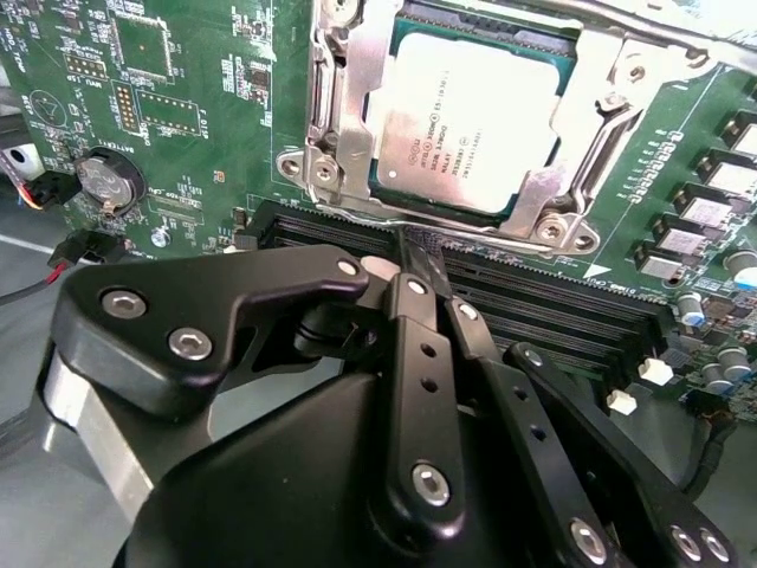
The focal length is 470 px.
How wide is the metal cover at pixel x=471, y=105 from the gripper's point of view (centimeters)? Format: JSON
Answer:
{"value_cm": 4.3}
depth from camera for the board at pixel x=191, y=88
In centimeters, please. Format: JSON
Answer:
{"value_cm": 13.7}
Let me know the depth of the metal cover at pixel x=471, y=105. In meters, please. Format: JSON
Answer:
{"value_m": 0.115}
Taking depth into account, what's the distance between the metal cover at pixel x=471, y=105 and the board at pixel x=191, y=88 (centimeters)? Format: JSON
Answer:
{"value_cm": 8.2}
